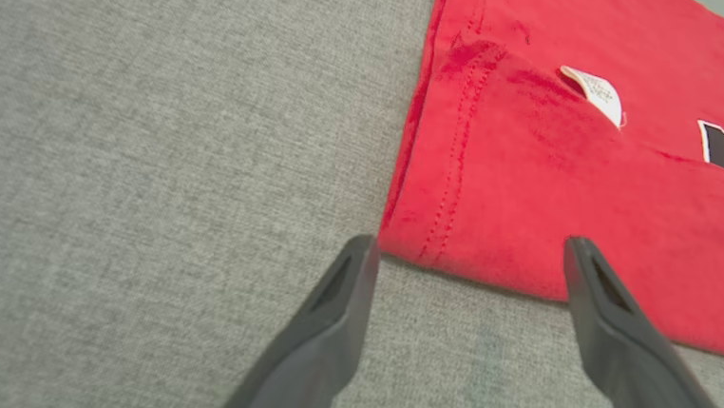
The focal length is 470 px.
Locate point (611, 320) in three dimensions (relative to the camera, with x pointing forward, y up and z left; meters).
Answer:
(0.071, -0.020, -0.042)

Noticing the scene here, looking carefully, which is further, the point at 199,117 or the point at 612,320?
the point at 199,117

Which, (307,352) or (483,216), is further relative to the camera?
(483,216)

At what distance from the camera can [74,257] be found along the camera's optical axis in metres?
0.123

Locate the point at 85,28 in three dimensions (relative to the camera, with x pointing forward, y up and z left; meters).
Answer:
(0.152, 0.051, 0.079)

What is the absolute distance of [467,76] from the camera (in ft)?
0.529

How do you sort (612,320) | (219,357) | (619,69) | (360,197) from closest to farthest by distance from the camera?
(612,320) < (219,357) < (360,197) < (619,69)

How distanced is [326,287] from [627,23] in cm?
23.4

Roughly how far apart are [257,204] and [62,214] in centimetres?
4.5

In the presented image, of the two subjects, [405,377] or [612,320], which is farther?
[405,377]

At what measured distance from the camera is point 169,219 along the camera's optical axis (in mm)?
131

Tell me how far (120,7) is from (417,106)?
0.096m

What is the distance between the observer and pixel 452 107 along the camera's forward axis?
155mm

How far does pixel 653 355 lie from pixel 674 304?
10.6 cm

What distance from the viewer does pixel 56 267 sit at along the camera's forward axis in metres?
0.122

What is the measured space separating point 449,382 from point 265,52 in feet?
0.392

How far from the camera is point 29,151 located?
132mm

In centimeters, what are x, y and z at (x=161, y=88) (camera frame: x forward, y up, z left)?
(14.8, 3.3, 5.6)

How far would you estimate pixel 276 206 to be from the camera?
0.139 metres

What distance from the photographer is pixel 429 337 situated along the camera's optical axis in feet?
0.430

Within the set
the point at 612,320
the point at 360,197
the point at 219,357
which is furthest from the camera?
the point at 360,197

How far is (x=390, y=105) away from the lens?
16.4cm

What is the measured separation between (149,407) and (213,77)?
0.308 ft
